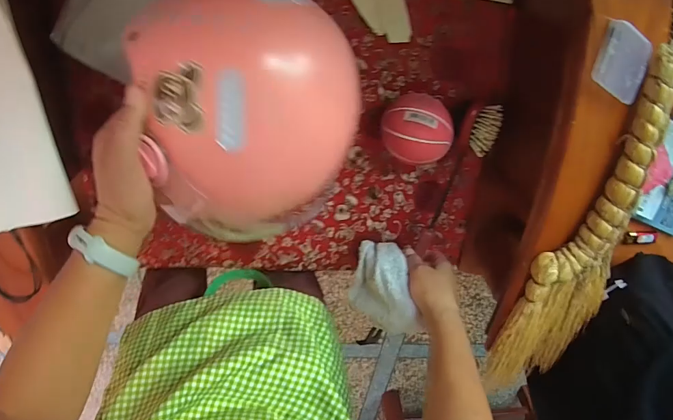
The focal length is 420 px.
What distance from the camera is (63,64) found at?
43.5cm

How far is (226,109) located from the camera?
0.904 ft

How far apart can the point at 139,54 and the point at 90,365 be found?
0.255m

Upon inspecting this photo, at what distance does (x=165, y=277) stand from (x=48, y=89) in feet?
1.283

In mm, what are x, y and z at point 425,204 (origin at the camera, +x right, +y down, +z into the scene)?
(131, -11, 614)

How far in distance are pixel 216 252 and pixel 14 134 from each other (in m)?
0.367

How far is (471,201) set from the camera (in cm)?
61.7

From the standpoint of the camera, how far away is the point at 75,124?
485mm

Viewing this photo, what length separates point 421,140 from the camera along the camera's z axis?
479 mm

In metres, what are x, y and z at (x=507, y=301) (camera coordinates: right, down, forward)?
(0.213, 0.103, 0.479)

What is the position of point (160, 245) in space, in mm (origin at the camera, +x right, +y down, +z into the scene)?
(-264, 49, 598)

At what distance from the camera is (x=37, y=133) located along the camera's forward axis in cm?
31.3

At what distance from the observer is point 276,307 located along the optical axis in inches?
22.72

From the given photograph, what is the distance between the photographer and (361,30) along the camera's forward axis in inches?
19.20

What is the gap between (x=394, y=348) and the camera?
140.6 cm
